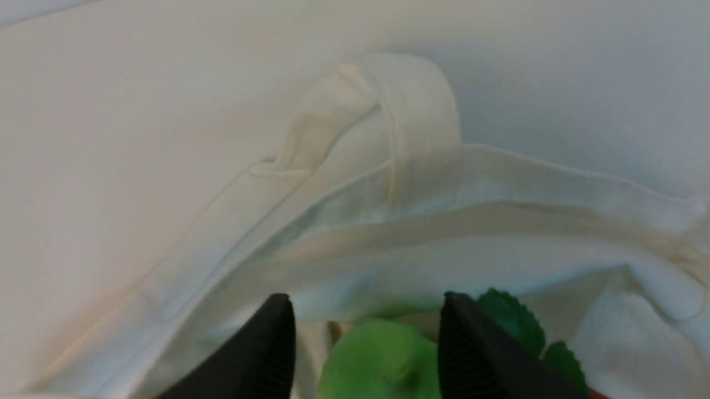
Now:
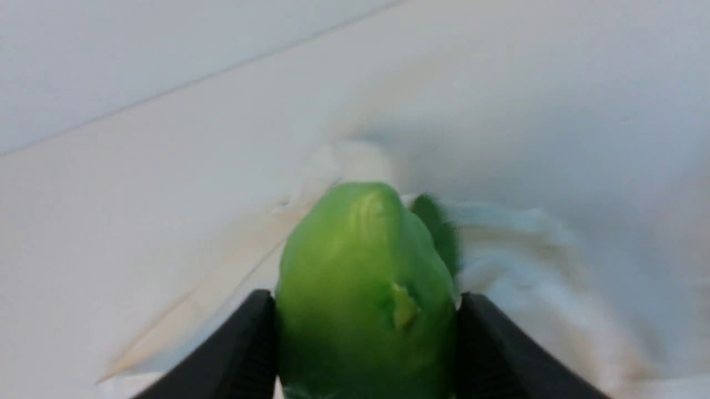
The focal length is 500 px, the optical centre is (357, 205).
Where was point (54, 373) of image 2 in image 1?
out of view
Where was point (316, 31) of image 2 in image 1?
out of view
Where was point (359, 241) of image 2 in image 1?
moved
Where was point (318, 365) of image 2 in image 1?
moved
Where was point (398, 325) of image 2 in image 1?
moved
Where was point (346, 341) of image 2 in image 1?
moved
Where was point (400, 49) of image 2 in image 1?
out of view
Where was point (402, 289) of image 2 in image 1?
moved
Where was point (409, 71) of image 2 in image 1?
out of view
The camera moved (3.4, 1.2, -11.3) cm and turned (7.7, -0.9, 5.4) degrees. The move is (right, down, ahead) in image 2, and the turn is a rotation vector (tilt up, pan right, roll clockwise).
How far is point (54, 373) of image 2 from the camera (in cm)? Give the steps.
Same point in image 1: out of view, so can't triangulate
Depth ≈ 37.2 cm
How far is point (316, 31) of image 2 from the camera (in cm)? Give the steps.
Same point in image 1: out of view, so can't triangulate
Depth ≈ 41.8 cm
